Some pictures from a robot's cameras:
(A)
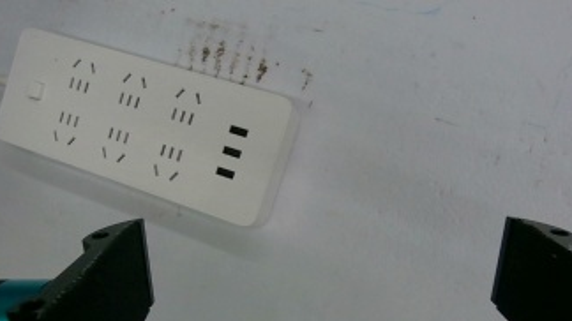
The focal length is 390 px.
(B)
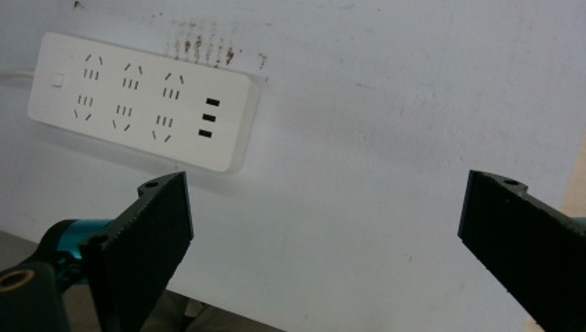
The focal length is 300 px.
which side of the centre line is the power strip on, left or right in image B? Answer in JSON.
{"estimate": "left"}
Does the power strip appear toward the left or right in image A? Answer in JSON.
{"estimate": "left"}
